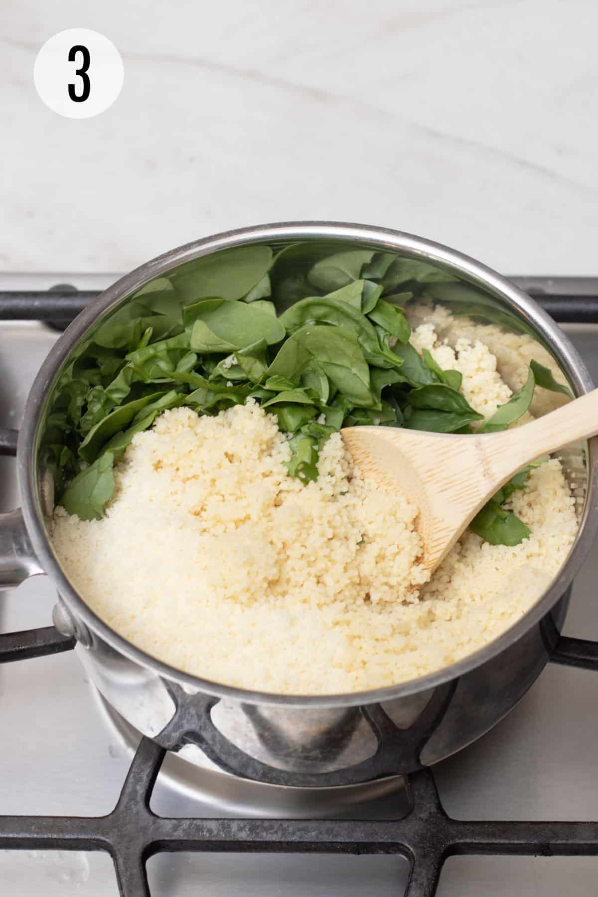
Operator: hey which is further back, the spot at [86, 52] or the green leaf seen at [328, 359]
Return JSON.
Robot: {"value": "spot at [86, 52]"}
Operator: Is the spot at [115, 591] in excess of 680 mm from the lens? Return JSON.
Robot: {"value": false}
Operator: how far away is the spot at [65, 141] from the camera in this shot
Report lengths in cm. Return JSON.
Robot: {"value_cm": 65.1}
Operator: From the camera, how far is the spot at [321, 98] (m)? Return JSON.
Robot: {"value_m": 0.663}
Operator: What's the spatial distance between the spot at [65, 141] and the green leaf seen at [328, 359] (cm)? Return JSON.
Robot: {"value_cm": 23.2}
